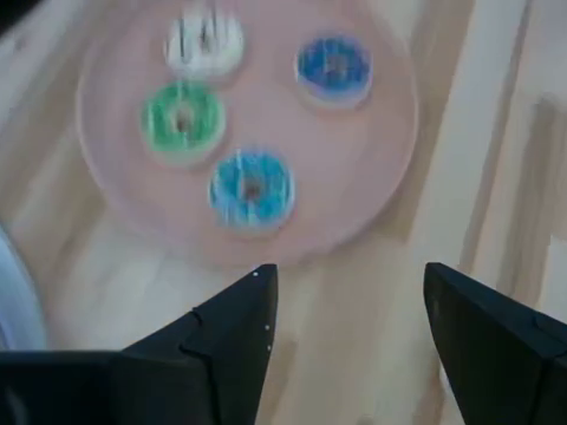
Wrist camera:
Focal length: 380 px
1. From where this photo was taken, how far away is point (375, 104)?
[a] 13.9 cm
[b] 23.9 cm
b
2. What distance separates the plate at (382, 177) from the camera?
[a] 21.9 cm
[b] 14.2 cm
a
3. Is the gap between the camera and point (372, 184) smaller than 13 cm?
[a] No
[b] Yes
a
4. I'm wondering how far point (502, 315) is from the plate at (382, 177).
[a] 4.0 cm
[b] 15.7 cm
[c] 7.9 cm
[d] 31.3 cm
b
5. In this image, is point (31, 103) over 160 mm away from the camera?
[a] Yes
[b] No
a
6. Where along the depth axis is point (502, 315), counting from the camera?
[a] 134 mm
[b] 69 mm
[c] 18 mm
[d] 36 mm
b
